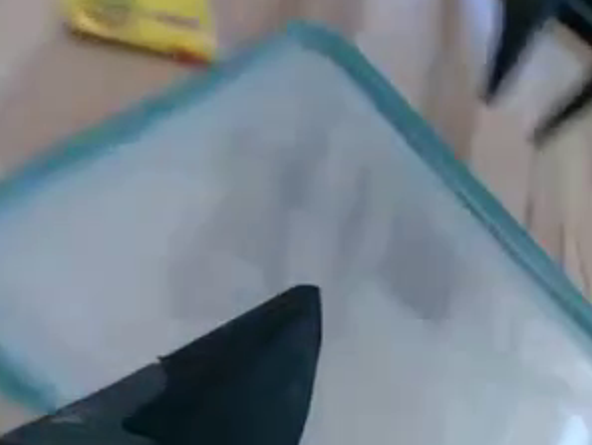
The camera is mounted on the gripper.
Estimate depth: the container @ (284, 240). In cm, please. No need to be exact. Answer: About 31 centimetres.
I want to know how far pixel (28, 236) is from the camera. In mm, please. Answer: About 261 millimetres.
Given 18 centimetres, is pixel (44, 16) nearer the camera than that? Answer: Nope.
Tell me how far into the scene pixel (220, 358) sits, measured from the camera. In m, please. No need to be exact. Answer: About 0.08 metres.
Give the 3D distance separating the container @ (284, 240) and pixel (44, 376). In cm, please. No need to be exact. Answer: About 11 centimetres.
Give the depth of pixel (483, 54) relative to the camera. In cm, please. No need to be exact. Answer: About 46 centimetres.
